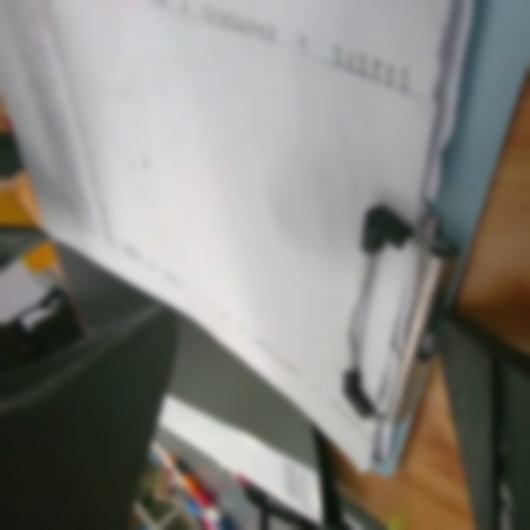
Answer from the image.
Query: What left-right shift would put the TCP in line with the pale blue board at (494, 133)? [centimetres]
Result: right 4.4 cm
